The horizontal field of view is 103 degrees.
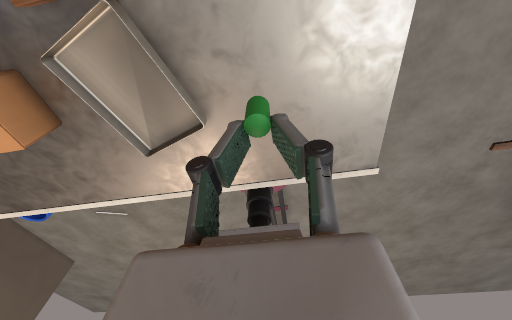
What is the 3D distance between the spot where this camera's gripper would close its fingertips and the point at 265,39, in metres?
0.335

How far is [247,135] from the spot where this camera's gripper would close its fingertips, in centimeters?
1.1

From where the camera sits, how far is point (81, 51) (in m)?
0.421

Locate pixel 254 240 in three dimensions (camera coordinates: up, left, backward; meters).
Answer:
(-0.026, 0.000, -0.067)

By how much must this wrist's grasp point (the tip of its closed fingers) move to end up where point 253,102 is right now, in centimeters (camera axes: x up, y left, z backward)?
(2.8, 0.5, -0.4)

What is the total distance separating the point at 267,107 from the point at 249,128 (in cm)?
2.6

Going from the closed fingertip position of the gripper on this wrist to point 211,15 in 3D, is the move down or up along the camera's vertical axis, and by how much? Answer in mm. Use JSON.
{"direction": "up", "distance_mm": 253}

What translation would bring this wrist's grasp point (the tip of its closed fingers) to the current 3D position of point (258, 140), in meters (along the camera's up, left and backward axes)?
(0.035, -0.004, -0.397)

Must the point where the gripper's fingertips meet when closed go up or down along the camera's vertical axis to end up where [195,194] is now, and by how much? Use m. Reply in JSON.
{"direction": "down", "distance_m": 0.035}

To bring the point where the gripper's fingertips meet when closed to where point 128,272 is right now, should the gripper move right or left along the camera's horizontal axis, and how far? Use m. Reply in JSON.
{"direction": "left", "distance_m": 0.041}

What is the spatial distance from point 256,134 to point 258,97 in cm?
3.6

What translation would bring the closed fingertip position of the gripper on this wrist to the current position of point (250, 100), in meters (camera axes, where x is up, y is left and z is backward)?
(0.031, 0.007, -0.010)

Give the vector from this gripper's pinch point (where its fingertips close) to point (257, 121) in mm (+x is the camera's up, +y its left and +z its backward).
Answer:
(10, 2, 12)

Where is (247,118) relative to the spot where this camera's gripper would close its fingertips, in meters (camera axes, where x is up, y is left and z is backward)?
(0.012, 0.009, 0.011)

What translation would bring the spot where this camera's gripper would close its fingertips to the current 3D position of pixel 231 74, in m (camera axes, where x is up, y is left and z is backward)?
(0.170, 0.057, -0.292)

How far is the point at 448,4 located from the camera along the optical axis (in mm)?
1003

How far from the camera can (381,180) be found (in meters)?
1.736

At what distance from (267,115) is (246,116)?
0.050 feet

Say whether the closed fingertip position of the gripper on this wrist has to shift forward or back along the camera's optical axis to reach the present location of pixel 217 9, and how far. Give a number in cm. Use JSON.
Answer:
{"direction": "forward", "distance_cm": 22.1}

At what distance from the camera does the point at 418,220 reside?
2.074 metres
